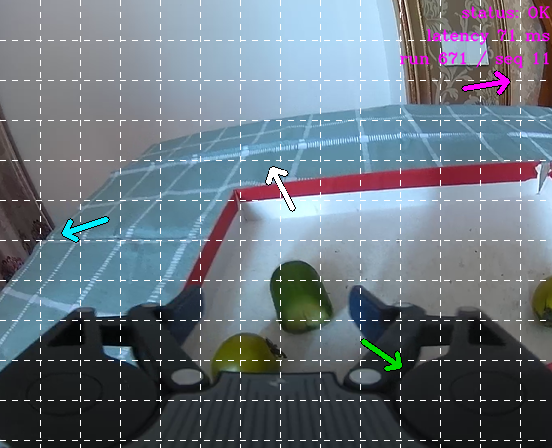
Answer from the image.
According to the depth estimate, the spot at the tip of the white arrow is 39.0 cm from the camera.
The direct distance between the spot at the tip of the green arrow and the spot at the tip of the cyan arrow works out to 46.3 cm.
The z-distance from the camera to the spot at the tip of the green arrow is 6.7 cm.
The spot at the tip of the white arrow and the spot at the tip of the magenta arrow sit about 87.1 cm from each other.
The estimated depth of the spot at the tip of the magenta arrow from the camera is 66.6 cm.
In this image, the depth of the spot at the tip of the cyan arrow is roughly 37.2 cm.
